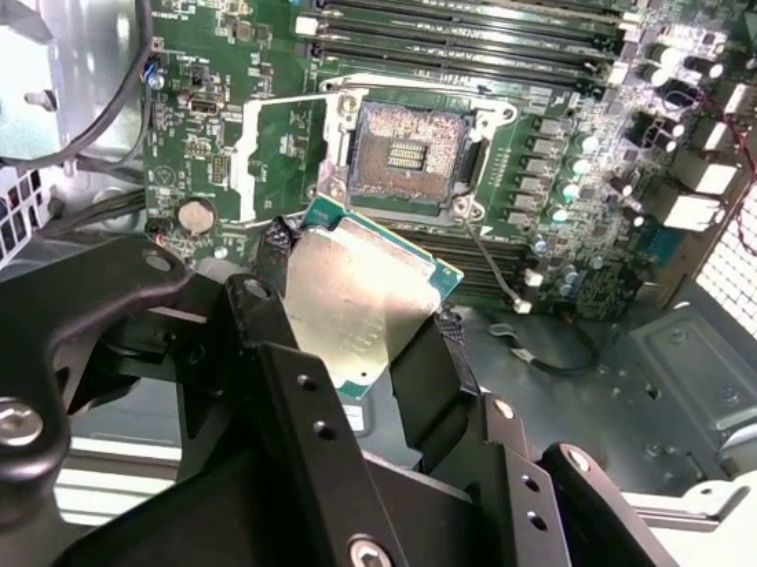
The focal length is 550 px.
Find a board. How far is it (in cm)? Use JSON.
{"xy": [569, 103], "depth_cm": 27.7}
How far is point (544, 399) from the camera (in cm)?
29.4
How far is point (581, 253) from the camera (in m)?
0.327
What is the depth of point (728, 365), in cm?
25.5
